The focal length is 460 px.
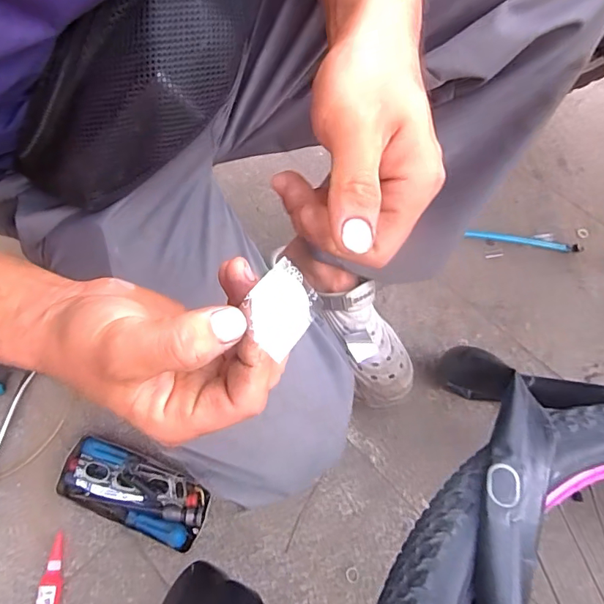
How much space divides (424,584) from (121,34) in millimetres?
473

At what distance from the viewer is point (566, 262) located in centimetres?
86.7

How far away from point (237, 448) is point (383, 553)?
35.5 cm

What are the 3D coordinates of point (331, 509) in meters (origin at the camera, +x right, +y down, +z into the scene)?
(0.032, 0.277, 0.650)

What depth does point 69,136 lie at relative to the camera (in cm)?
32.3

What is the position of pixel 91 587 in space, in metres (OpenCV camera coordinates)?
(-0.269, 0.358, 0.567)

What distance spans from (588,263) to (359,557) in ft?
2.02

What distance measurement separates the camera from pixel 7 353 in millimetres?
228

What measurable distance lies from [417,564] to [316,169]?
2.144ft

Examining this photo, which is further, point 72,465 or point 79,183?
point 72,465

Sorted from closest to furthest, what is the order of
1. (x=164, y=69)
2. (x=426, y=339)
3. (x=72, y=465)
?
(x=164, y=69) → (x=72, y=465) → (x=426, y=339)

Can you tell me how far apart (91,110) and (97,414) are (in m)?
0.47

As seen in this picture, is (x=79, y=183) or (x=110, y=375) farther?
(x=79, y=183)

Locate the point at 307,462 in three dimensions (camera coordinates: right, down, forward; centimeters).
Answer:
(0.0, 13.6, 40.9)

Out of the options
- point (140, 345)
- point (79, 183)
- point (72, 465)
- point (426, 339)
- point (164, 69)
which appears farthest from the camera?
point (426, 339)

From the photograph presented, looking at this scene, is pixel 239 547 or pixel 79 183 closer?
pixel 79 183

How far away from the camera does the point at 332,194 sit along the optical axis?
0.734ft

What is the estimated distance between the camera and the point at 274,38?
1.364ft

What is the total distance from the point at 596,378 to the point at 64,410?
2.623ft

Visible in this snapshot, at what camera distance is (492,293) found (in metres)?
0.82

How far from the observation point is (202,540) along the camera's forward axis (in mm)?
607

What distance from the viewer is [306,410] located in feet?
1.37

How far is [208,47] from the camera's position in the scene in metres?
0.31
